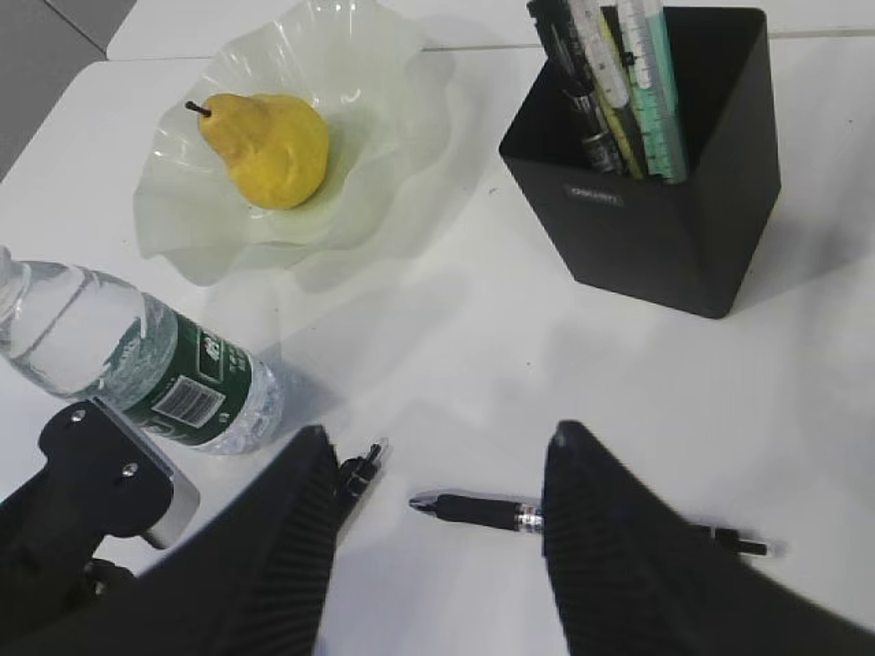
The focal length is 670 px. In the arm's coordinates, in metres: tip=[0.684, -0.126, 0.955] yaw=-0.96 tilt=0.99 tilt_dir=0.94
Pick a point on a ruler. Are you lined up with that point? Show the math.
Ruler: pixel (645, 64)
Going straight down, the gripper lands at: (627, 556)
Offset right in the image ≈ 0.047 m
Offset up in the image ≈ 0.160 m
Image right, in the arm's axes = (cos(yaw), sin(yaw)) = (cos(-0.96), sin(-0.96)) = (0.574, -0.819)
Image up, in the arm's axes = (-sin(yaw), cos(yaw)) = (0.819, 0.574)
Move = offset right × image right + offset up × image up = 0.047 × (0.574, -0.819) + 0.160 × (0.819, 0.574) = (0.158, 0.053) m
New position = tip + move = (0.684, -0.126) + (0.158, 0.053) = (0.842, -0.073) m
Distance to move = √(0.158² + 0.053²) = 0.167 m
Lined up (within 0.02 m)? 0.167 ≥ 0.02, so no
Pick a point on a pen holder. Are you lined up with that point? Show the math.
Pen holder: pixel (651, 239)
Going straight down, the gripper lands at: (627, 556)
Offset right in the image ≈ 0.035 m
Offset up in the image ≈ 0.101 m
Image right, in the arm's axes = (cos(yaw), sin(yaw)) = (cos(-0.96), sin(-0.96)) = (0.574, -0.819)
Image up, in the arm's axes = (-sin(yaw), cos(yaw)) = (0.819, 0.574)
Move = offset right × image right + offset up × image up = 0.035 × (0.574, -0.819) + 0.101 × (0.819, 0.574) = (0.103, 0.029) m
New position = tip + move = (0.684, -0.126) + (0.103, 0.029) = (0.787, -0.097) m
Distance to move = √(0.103² + 0.029²) = 0.107 m
Lined up (within 0.02 m)? 0.107 ≥ 0.02, so no
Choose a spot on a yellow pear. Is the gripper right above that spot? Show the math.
Yellow pear: pixel (271, 142)
Going straight down, the gripper lands at: (627, 556)
Offset right in the image ≈ -0.172 m
Offset up in the image ≈ 0.246 m
Image right, in the arm's axes = (cos(yaw), sin(yaw)) = (cos(-0.96), sin(-0.96)) = (0.574, -0.819)
Image up, in the arm's axes = (-sin(yaw), cos(yaw)) = (0.819, 0.574)
Move = offset right × image right + offset up × image up = -0.172 × (0.574, -0.819) + 0.246 × (0.819, 0.574) = (0.103, 0.282) m
New position = tip + move = (0.684, -0.126) + (0.103, 0.282) = (0.787, 0.156) m
Distance to move = √(0.103² + 0.282²) = 0.300 m
Lined up (within 0.02 m)? 0.300 ≥ 0.02, so no
